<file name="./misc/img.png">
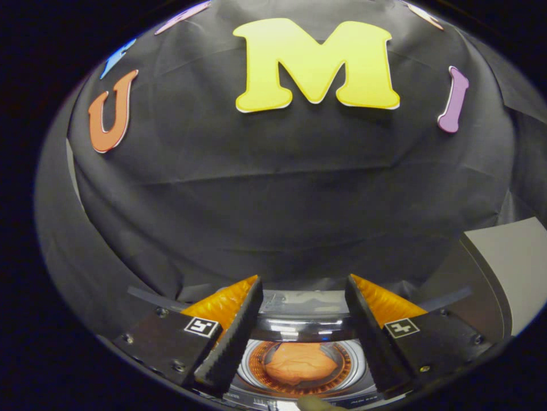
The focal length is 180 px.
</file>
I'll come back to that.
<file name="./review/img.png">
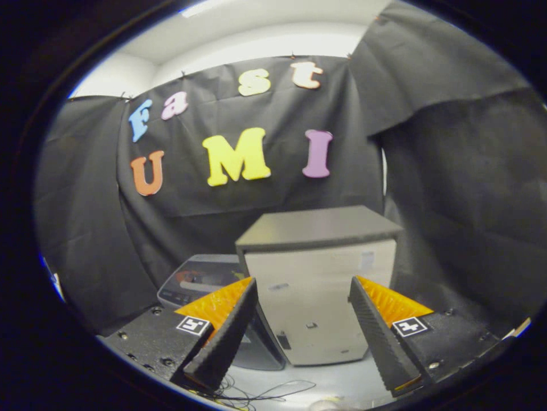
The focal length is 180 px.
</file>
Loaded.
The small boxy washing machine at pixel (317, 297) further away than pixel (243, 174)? Nope.
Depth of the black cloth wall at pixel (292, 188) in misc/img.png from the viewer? 46.4 centimeters.
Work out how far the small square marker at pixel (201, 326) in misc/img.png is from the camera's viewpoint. 6.7 centimeters.
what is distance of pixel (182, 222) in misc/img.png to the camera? 55.8 centimeters.
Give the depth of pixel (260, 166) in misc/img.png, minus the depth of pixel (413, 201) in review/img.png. -20.1 centimeters.
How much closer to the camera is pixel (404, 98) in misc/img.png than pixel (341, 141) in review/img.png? 62.8 centimeters.
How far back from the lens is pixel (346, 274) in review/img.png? 36.4 centimeters.
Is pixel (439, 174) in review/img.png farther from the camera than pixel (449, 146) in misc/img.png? Yep.
